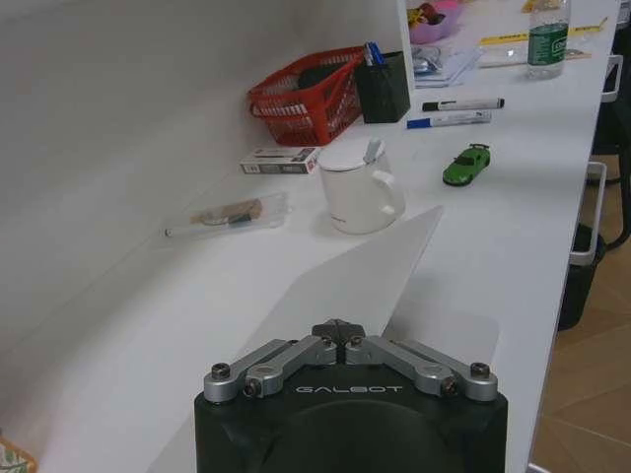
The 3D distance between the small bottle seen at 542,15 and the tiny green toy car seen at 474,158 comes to 36.0 centimetres.
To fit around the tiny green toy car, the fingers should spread 3.8 centimetres.
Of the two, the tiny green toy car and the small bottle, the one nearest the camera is the tiny green toy car.
